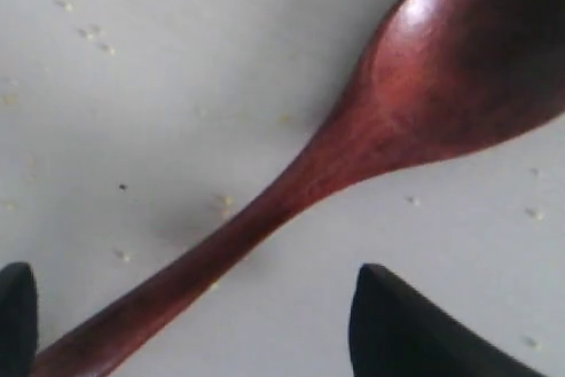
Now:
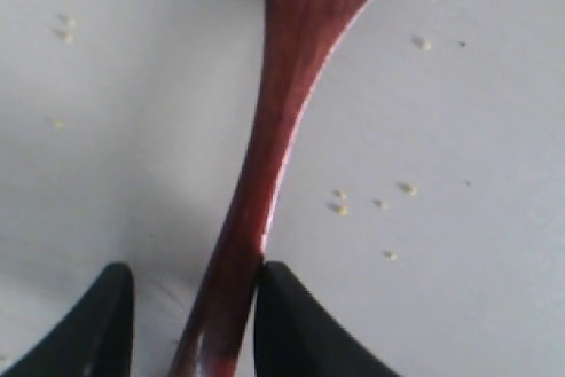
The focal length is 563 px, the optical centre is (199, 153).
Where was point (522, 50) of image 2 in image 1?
out of view
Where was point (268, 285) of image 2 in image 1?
on the gripper
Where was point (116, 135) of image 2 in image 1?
[259, 292]
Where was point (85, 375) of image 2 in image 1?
on the gripper
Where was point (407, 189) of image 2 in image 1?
[529, 341]
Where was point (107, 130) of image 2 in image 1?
[251, 287]
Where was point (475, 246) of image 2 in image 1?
out of view
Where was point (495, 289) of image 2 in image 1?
out of view
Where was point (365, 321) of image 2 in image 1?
out of view
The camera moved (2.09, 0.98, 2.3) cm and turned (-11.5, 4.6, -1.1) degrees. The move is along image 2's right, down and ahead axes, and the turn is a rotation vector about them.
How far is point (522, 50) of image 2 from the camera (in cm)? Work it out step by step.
In image 1: out of view, so can't triangulate
Depth ≈ 11.8 cm
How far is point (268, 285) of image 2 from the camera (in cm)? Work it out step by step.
In image 1: it moves with the camera, so can't triangulate
Depth ≈ 10.6 cm
